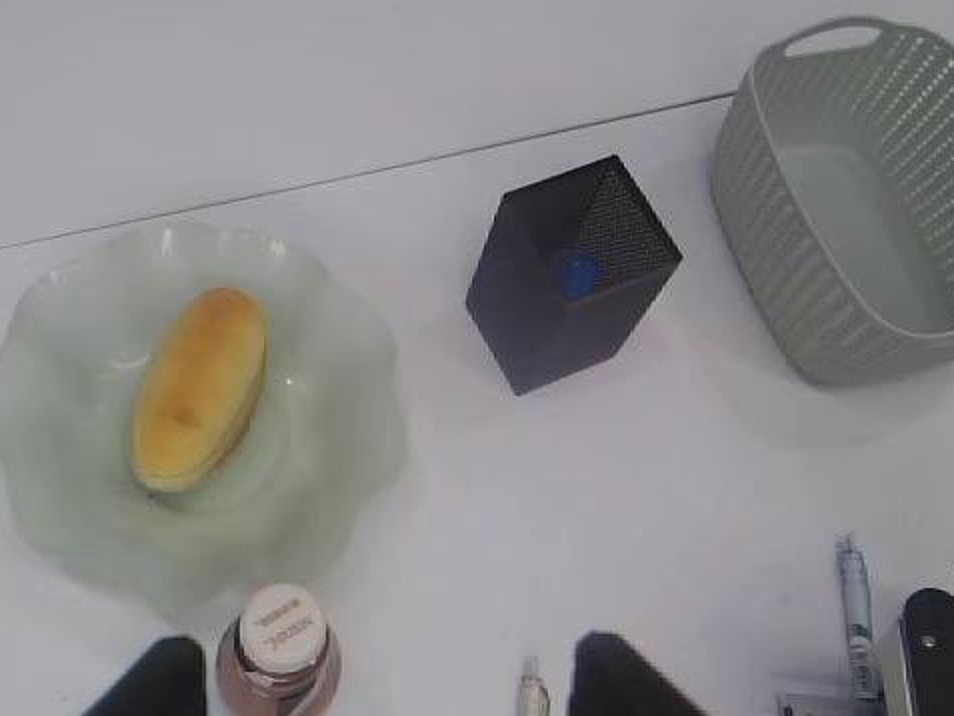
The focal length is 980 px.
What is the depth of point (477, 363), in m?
0.595
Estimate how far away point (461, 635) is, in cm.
53.1
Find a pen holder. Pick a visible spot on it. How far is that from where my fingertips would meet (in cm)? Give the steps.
Where the fingertips would meet: pixel (389, 707), depth ~ 12.0 cm
Pen holder: pixel (581, 255), depth ~ 57.6 cm
Forward = object depth - fingertip depth = 57.6 - 12.0 = 45.6 cm
Right of the fingertips ~ 12.1 cm
Down from the fingertips ~ -14.5 cm
Total distance = sqrt(forward**2 + right**2 + down**2) = sqrt(45.6**2 + 12.1**2 + (-14.5)**2) = 49.4 cm
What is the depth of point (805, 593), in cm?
56.0
